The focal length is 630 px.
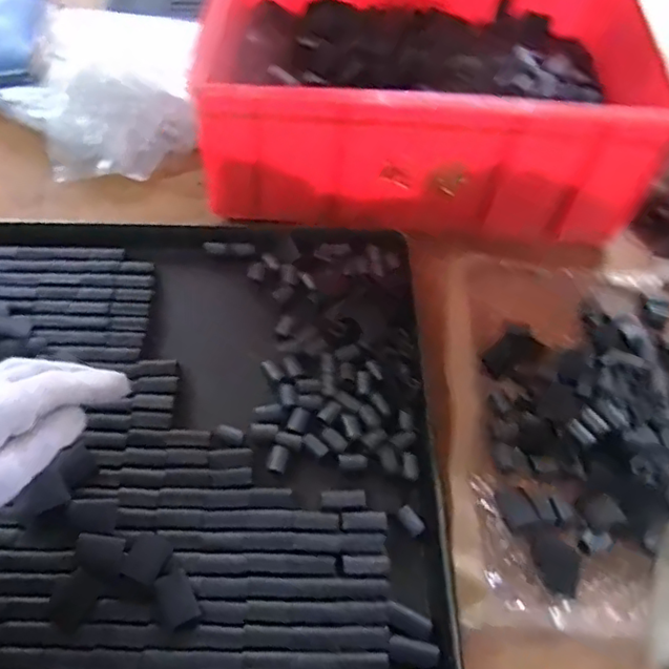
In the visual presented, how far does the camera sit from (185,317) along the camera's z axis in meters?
0.533

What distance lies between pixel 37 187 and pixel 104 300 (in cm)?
18.4

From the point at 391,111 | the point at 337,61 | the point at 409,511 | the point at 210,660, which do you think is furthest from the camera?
the point at 337,61

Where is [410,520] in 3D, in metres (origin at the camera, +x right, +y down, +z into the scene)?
(0.053, 0.133, 0.452)

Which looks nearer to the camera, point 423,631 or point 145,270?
point 423,631

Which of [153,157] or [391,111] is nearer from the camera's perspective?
[391,111]

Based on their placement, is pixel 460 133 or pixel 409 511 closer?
pixel 409 511

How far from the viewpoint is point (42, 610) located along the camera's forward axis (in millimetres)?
402

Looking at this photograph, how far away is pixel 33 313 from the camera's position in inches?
20.39

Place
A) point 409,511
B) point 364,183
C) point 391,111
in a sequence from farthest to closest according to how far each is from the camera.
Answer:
point 364,183 → point 391,111 → point 409,511

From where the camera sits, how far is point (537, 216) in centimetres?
58.7

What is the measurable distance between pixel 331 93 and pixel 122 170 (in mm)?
248

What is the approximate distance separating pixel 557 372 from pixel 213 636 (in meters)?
0.337

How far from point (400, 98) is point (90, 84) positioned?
1.080ft

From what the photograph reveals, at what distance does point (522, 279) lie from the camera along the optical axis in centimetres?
59.4

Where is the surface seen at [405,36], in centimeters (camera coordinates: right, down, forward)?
(7.4, -31.3, 67.0)

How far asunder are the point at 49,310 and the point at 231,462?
0.693ft

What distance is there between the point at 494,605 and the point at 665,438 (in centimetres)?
19.2

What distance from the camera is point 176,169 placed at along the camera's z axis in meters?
0.644

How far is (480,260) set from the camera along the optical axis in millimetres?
596

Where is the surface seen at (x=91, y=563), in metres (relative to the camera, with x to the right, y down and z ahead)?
(-0.163, 0.154, 0.411)

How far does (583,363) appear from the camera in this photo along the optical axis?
1.763 feet

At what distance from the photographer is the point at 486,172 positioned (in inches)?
22.19
